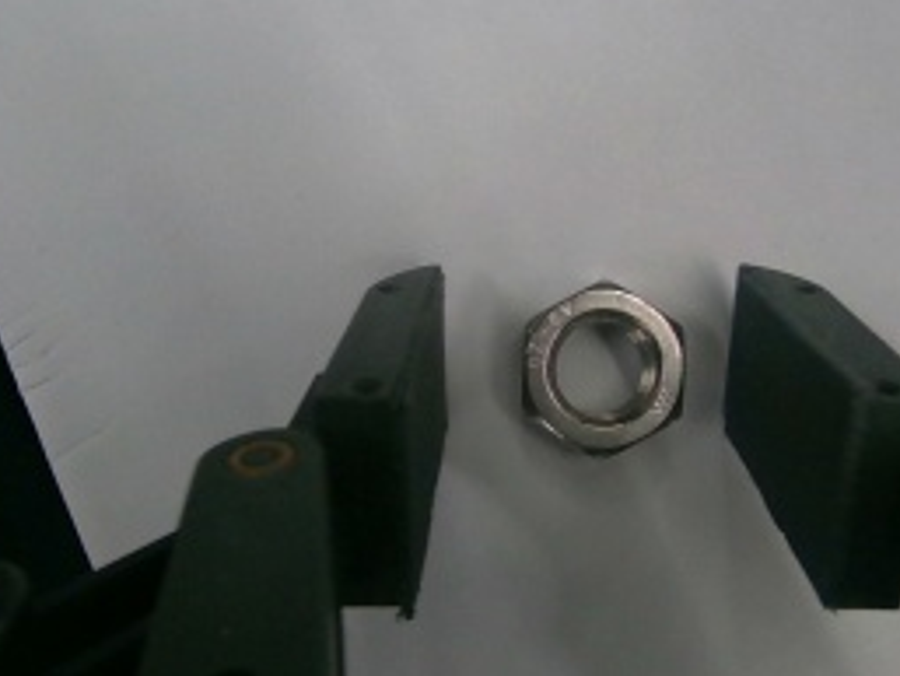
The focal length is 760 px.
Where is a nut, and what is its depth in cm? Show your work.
Location: (600, 432)
Endpoints: (604, 285), (604, 453)
Span in the image = 453 - 285 = 168 px
Real span ≈ 2.2 cm
Distance = focal length × real span / span in the image = 760 × 2.2 / 168 = 10.0 cm
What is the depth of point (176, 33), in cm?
11.6
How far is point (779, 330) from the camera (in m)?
0.080
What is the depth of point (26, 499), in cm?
11.1
